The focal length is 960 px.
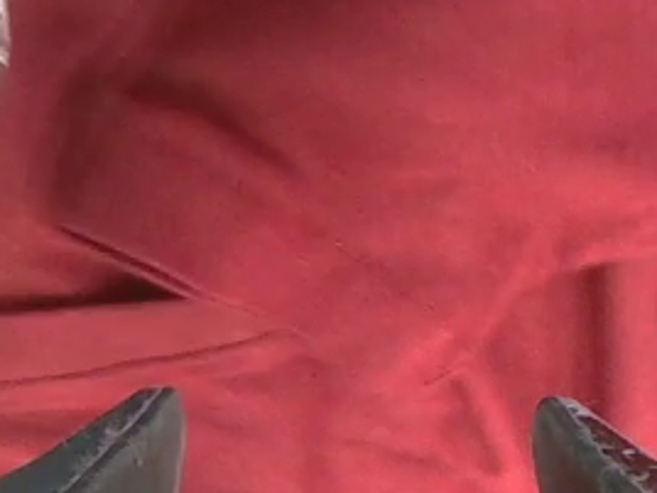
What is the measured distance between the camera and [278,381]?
22.8 cm

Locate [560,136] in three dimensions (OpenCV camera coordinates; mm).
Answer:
(52, -24, 213)

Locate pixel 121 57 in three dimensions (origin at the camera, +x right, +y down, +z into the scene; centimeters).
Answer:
(-4.0, -3.7, 19.1)

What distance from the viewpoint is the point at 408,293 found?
0.22 meters

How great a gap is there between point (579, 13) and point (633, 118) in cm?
2.7

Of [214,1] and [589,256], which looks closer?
[214,1]

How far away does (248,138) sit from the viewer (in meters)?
0.20

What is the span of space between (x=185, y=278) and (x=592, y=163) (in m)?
0.09

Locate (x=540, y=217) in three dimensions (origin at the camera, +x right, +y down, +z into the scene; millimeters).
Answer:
(49, -7, 221)

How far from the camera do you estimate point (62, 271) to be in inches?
8.04

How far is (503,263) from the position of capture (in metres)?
0.22

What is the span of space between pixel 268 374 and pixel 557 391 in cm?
7.9

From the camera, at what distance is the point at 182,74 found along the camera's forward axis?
19.5 cm

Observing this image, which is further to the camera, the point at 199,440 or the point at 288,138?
the point at 199,440

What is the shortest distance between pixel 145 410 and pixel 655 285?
0.512ft

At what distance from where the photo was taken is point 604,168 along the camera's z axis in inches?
8.53

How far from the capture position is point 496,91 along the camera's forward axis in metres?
0.21

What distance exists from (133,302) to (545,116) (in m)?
0.10

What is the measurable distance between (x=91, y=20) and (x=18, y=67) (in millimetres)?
17

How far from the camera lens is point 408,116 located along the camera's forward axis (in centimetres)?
20.6
